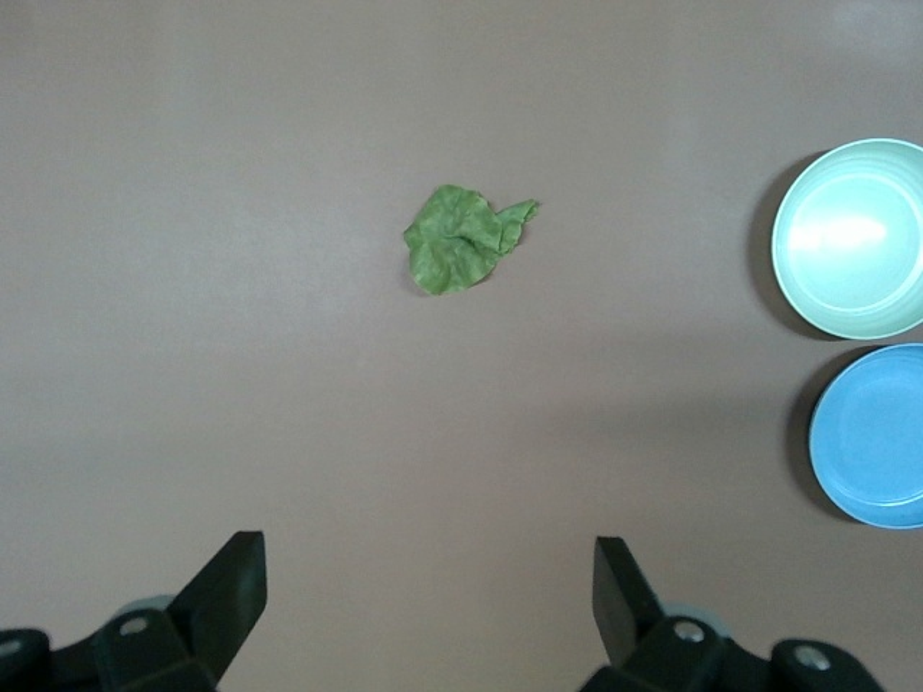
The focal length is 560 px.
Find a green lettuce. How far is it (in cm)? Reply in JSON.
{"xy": [462, 240], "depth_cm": 56.8}
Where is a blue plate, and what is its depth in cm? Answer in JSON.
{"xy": [873, 433], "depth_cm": 58.5}
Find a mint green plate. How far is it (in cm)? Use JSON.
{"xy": [851, 238], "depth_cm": 56.7}
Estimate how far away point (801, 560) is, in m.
0.61
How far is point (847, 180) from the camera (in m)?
0.56
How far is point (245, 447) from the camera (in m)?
0.60
